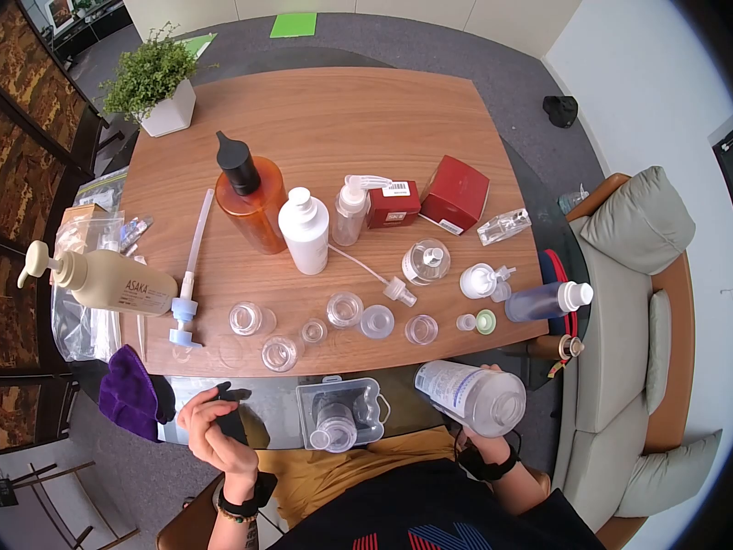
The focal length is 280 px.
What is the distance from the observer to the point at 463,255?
16.39 inches

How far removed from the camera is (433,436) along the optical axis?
0.55 metres

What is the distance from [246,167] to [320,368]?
0.26m

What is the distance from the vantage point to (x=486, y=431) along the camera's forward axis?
20.1 centimetres

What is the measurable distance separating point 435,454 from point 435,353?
31.5cm

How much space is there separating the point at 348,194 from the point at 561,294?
0.28 meters

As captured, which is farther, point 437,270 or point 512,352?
point 512,352

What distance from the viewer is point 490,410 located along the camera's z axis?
7.99 inches

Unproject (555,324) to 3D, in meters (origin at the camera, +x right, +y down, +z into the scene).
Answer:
(0.344, 0.089, 0.418)

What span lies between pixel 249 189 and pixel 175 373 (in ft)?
0.93

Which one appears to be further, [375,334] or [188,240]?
[188,240]

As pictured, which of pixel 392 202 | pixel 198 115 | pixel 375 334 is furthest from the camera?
pixel 198 115

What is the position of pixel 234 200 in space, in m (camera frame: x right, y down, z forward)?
(-0.123, -0.071, 0.237)

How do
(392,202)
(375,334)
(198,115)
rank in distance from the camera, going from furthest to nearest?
(198,115), (392,202), (375,334)

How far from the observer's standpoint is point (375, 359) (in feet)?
1.19

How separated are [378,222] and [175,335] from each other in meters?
0.31

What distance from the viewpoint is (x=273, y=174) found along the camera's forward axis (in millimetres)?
246

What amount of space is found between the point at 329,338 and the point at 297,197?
0.710 ft

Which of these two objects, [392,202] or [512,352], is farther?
[512,352]

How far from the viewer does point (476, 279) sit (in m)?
0.38

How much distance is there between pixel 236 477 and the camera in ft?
0.89

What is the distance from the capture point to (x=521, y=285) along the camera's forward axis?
1.409ft

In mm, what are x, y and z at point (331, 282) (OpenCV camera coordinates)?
(-46, 10, 373)
